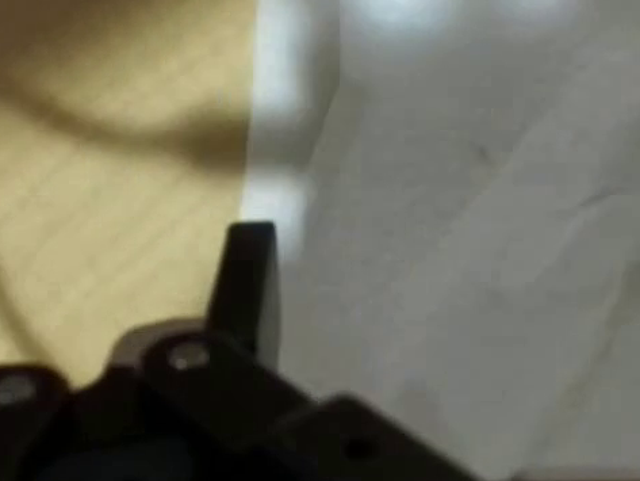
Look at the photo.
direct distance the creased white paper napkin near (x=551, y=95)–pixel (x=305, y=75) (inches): 2.1
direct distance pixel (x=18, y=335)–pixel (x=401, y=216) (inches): 4.1
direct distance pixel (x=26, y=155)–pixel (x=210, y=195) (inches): 1.8
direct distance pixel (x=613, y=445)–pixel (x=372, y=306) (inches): 2.4
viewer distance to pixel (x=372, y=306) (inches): 8.8
